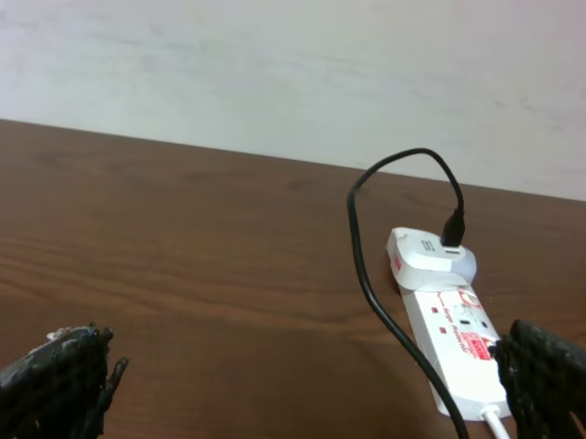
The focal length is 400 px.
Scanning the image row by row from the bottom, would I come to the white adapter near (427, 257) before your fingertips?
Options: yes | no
no
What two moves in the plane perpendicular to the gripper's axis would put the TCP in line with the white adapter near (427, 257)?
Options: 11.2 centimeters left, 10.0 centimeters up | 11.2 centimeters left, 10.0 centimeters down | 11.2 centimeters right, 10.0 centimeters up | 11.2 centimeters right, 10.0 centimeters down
11.2 centimeters right, 10.0 centimeters down
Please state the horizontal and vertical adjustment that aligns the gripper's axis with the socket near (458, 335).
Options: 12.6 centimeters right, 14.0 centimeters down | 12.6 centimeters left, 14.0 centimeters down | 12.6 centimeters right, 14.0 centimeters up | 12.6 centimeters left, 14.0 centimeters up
12.6 centimeters right, 14.0 centimeters down
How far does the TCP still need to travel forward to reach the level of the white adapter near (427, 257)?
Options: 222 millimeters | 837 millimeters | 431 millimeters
222 millimeters
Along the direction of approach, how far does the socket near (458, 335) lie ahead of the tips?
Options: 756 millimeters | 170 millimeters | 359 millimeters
170 millimeters
